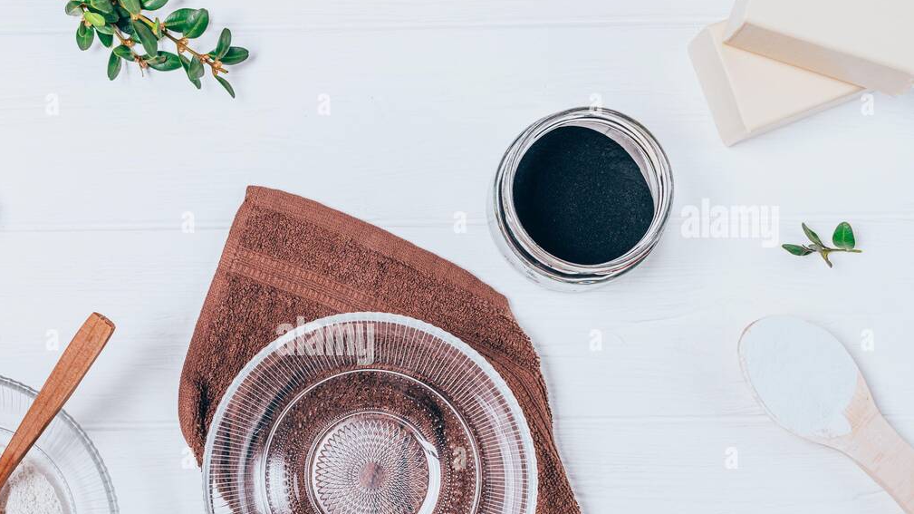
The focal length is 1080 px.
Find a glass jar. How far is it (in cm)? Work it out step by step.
Position in the image: (541, 256)
Endpoints: (513, 263), (649, 133)
Apparent span = √((649 - 513)² + (263 - 133)²) = 188 px
Real span ≈ 8.4 cm
Distance from the camera = focal length · real span / apparent span = 1080 · 8.4 / 188 = 48.3 cm
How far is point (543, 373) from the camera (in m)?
0.516
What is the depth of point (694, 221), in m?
0.516
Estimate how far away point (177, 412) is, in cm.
51.5
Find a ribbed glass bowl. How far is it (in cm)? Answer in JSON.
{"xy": [369, 480], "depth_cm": 51.7}
